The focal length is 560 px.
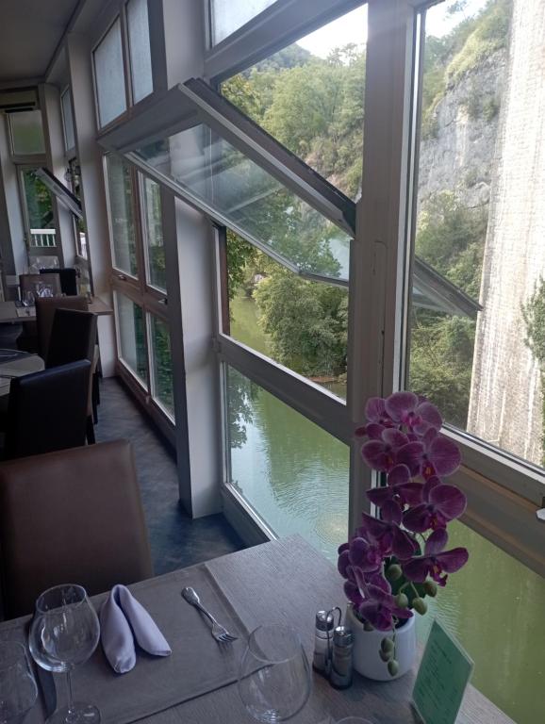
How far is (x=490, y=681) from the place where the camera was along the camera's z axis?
1.34 m

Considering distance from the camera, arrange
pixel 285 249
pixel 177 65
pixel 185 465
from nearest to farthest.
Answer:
pixel 285 249
pixel 177 65
pixel 185 465

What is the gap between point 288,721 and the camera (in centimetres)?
87

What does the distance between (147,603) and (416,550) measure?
2.04ft

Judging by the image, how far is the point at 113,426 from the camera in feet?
13.8

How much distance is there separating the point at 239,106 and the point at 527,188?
4.74ft

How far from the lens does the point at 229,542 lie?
2711 mm

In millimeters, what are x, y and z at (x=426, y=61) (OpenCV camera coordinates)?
(338, -658, 1220)

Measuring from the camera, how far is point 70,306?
13.0 feet

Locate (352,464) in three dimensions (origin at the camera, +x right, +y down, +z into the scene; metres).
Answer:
(0.24, 0.30, 1.64)

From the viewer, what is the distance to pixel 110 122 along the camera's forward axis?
14.5ft

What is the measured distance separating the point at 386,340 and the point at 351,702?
0.79 m

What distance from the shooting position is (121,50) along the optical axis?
155 inches

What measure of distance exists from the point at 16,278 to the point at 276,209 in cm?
610

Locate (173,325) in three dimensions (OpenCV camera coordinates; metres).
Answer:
(-0.50, -0.18, 2.79)

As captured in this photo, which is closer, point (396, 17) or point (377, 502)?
point (377, 502)

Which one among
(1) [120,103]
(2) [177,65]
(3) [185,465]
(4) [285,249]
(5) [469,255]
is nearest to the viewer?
(5) [469,255]

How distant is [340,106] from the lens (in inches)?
61.1

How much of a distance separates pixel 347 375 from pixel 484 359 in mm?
507

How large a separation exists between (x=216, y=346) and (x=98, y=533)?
141 centimetres

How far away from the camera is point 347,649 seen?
935 millimetres

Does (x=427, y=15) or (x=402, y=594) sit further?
(x=427, y=15)

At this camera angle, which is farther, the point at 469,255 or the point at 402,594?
the point at 469,255
